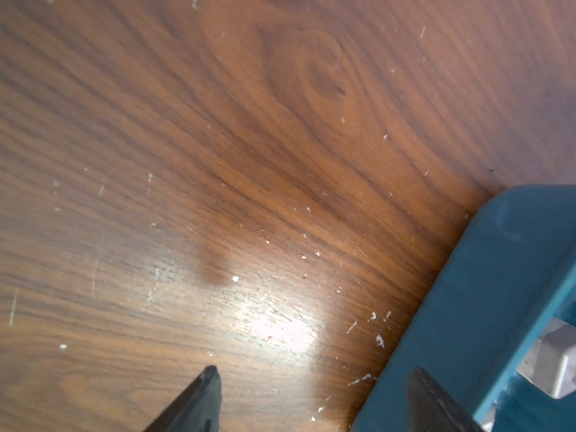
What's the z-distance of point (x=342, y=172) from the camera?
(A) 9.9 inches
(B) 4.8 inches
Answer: (B) 4.8 inches
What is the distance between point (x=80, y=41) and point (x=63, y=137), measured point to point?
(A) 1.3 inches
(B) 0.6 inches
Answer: (A) 1.3 inches
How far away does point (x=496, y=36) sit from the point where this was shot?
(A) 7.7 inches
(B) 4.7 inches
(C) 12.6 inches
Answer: (B) 4.7 inches
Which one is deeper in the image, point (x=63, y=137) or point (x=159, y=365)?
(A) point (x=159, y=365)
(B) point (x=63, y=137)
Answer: (A) point (x=159, y=365)
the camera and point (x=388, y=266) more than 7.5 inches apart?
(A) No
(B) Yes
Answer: (A) No
